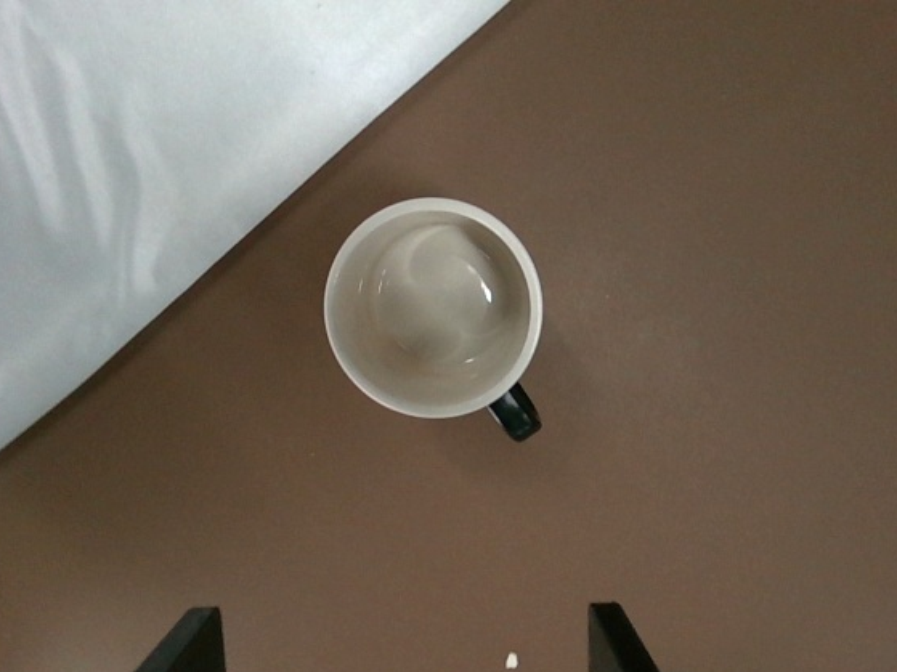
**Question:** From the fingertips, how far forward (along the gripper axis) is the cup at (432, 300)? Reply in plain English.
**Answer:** The forward offset of the cup at (432, 300) from the gripper's fingertips along the gripper's pointing direction is 20 centimetres.

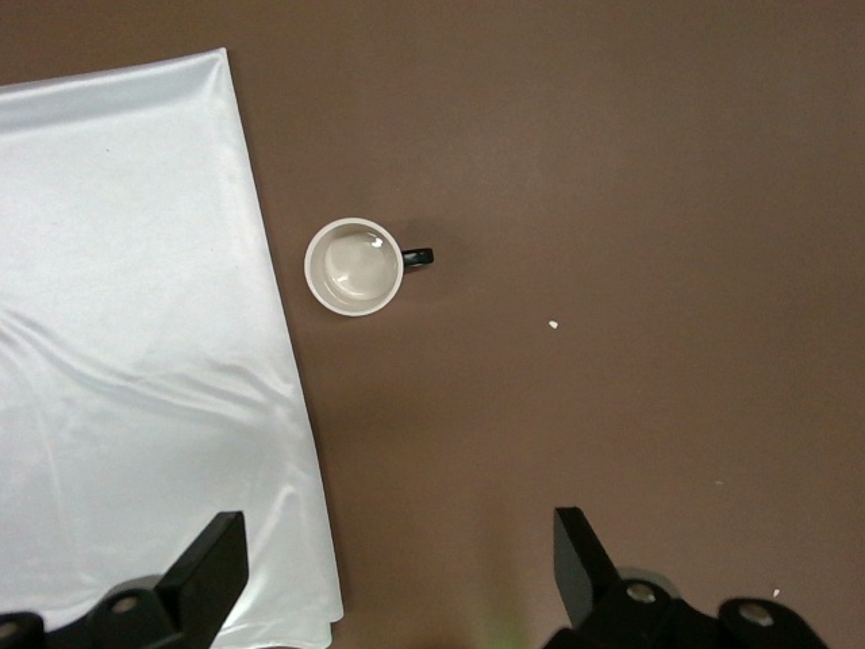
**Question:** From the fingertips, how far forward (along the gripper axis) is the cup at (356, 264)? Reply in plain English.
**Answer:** The forward offset of the cup at (356, 264) from the gripper's fingertips along the gripper's pointing direction is 43 centimetres.

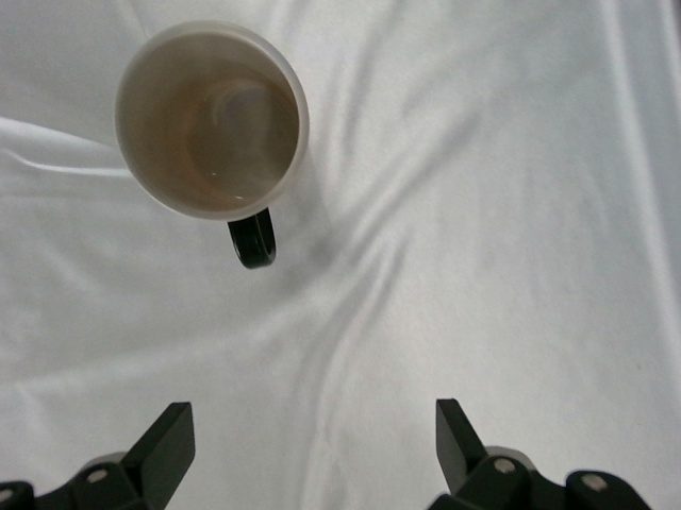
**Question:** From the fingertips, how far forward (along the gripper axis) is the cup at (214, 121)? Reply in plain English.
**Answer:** The forward offset of the cup at (214, 121) from the gripper's fingertips along the gripper's pointing direction is 12 centimetres.

